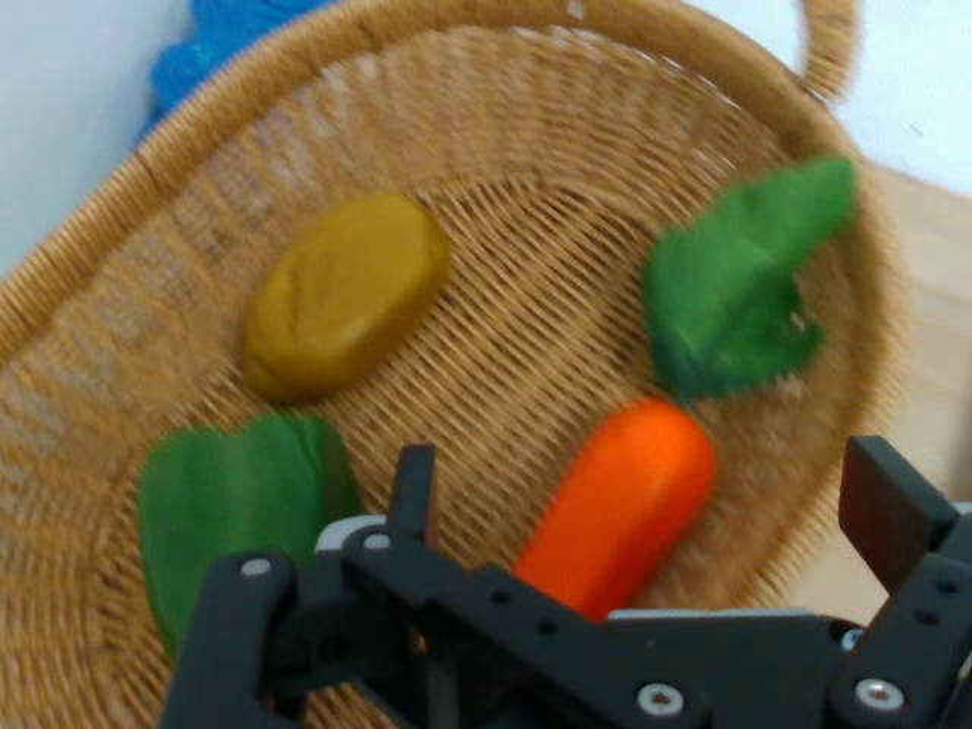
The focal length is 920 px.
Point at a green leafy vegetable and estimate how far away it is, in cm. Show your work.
Pixel: (744, 283)
Endpoints: (738, 187), (776, 379)
Apparent size = sqrt((776 - 738)^2 + (379 - 187)^2) = 196 px
Physical size: about 6.7 cm
Distance from the camera = focal length * physical size / apparent size = 920 * 6.7 / 196 = 31.4 cm
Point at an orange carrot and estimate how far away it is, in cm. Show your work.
Pixel: (621, 501)
Endpoints: (567, 470), (673, 547)
Apparent size = sqrt((673 - 567)^2 + (547 - 470)^2) = 131 px
Physical size: about 4.2 cm
Distance from the camera = focal length * physical size / apparent size = 920 * 4.2 / 131 = 29.5 cm
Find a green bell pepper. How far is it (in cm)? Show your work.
Pixel: (243, 501)
Endpoints: (143, 569), (330, 426)
Apparent size = sqrt((330 - 143)^2 + (569 - 426)^2) = 235 px
Physical size: about 7.1 cm
Distance from the camera = focal length * physical size / apparent size = 920 * 7.1 / 235 = 27.8 cm
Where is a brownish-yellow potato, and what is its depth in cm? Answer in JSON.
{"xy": [342, 292], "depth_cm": 31.2}
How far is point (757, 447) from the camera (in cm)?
31.7
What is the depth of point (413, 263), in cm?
31.7
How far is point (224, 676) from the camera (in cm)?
10.6
